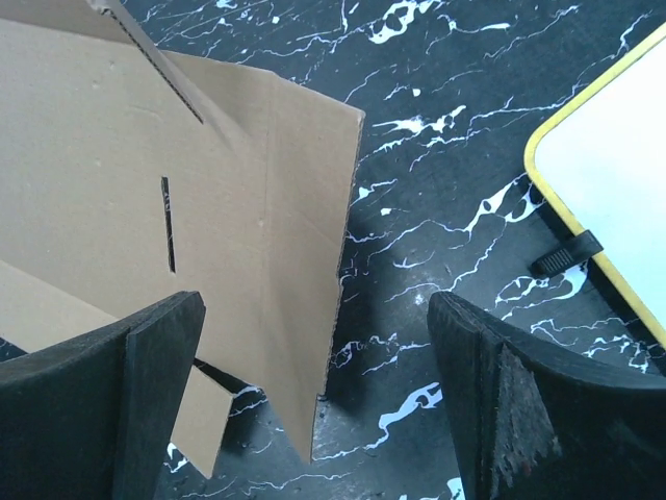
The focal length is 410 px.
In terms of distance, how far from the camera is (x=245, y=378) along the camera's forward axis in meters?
0.254

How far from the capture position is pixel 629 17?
0.881 feet

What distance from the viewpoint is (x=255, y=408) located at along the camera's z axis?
0.903ft

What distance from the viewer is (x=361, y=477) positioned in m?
0.252

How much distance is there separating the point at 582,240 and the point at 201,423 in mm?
240

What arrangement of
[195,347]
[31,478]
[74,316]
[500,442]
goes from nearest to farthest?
[31,478], [500,442], [195,347], [74,316]

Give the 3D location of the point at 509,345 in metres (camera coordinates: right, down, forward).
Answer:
(0.039, 0.021, 0.091)

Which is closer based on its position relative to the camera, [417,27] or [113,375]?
[113,375]

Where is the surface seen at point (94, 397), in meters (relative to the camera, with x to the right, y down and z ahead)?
(-0.051, 0.030, 0.086)

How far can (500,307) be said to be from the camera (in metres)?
0.252

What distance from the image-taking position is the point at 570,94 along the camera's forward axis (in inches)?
10.53

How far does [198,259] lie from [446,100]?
0.199m

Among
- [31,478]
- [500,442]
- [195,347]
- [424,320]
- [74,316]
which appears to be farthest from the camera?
[74,316]

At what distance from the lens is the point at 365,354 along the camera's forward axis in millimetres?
266

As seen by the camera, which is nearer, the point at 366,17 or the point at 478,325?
the point at 478,325

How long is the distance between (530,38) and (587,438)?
0.976 feet

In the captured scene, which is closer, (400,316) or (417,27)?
(400,316)

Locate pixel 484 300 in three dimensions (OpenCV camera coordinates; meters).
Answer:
(0.094, 0.029, 0.255)

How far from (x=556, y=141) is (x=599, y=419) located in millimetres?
206

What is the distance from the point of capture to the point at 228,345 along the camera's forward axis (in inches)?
9.73

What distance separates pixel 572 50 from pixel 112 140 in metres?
0.294

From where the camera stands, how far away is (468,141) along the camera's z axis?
0.908ft

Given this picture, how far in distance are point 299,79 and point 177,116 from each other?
15.2 centimetres
